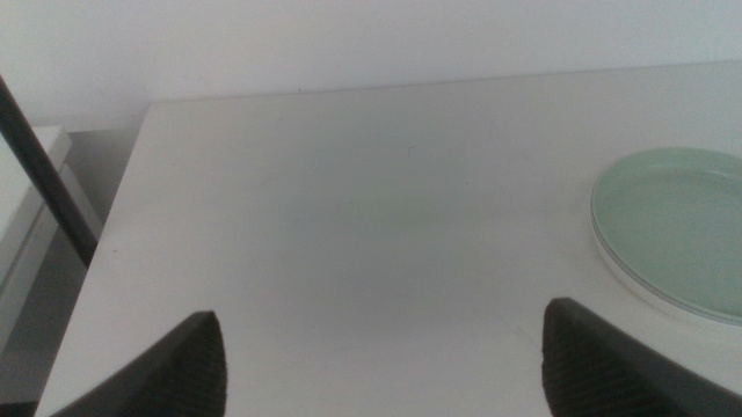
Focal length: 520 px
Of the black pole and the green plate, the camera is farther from the green plate.
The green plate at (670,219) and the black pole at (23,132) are 50.3 centimeters apart.
